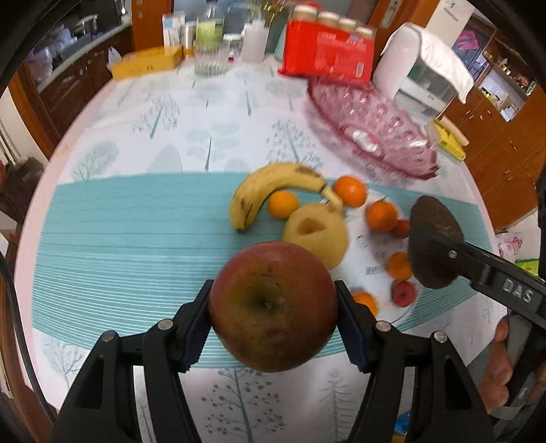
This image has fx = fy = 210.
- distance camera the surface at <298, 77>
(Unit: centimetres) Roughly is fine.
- The depth is 42 centimetres.
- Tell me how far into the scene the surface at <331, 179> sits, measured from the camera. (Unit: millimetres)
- It's 291 millimetres away.
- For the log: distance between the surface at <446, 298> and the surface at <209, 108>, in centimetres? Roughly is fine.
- About 53 centimetres apart.
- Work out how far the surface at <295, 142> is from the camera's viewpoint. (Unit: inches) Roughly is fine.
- The camera is 12 inches from the surface at <295, 142>.
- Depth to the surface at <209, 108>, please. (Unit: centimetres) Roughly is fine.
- Roughly 31 centimetres.
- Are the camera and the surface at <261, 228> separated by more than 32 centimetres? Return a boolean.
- False
